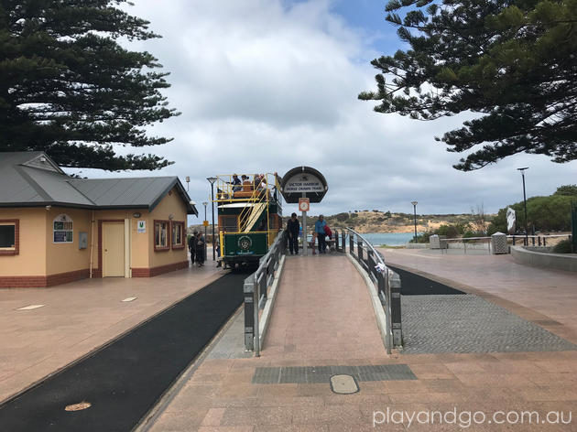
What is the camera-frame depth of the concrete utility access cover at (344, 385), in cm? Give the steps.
Edge pixels: (330, 384), (358, 384)
Physical size across the view: about 31.5 cm
Apparent size = 358 - 330 = 28 px
Focal length: about 400 px
Depth = focal length * physical size / apparent size = 400 * 31.5 / 28 = 450.0 cm
